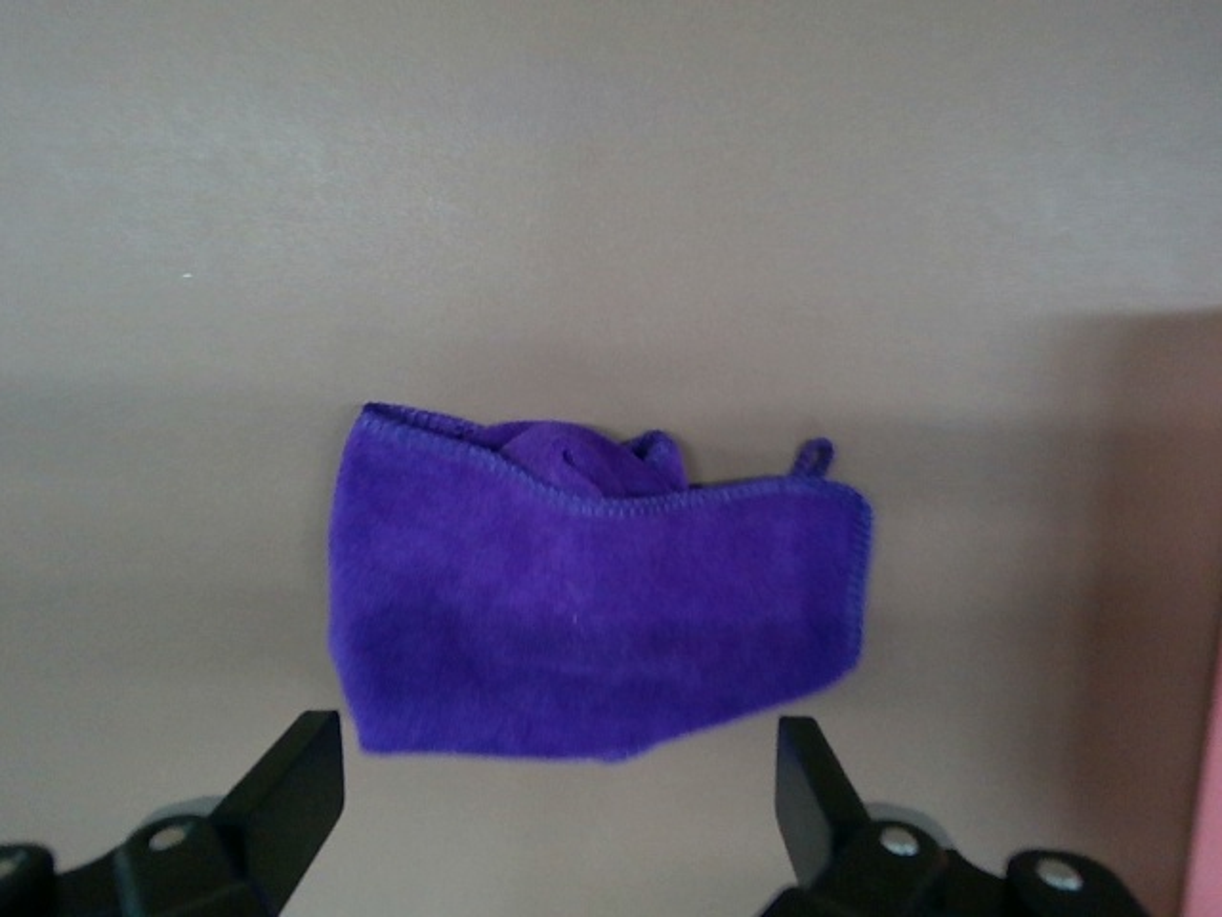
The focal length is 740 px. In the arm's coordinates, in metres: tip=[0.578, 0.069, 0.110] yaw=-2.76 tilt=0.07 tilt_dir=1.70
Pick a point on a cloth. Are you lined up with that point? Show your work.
Cloth: at (594, 595)
Where the gripper would land: (585, 592)
Gap right in the image ≈ 0.004 m
Gap up in the image ≈ -0.001 m
Image right, in the arm's axes = (cos(yaw), sin(yaw)) = (cos(-2.76), sin(-2.76)) = (-0.928, -0.372)
Image up, in the arm's axes = (-sin(yaw), cos(yaw)) = (0.372, -0.928)
Move = gap right × image right + gap up × image up = 0.004 × (-0.928, -0.372) + (-0.001) × (0.372, -0.928) = (-0.004, -0.001) m
Target = tip + move = (0.578, 0.069) + (-0.004, -0.001) = (0.574, 0.068) m
Length of the move = √((-0.004)² + (-0.001)²) = 0.004 m
Lined up (within 0.02 m)? 0.004 < 0.02, so yes
